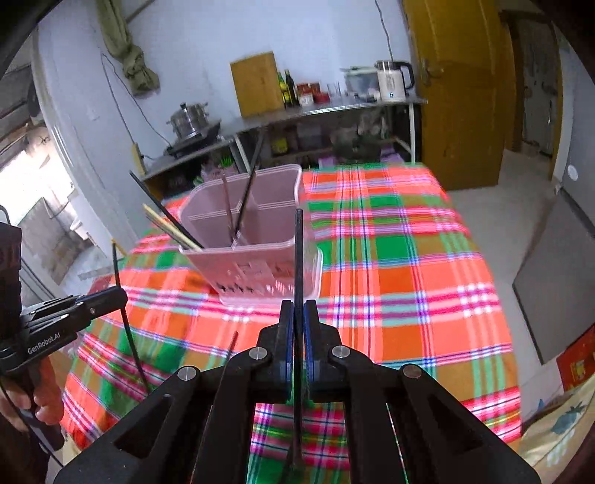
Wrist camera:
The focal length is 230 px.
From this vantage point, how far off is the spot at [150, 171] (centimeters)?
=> 125.7
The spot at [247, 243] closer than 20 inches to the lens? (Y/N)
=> Y
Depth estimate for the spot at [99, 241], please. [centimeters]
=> 151.1
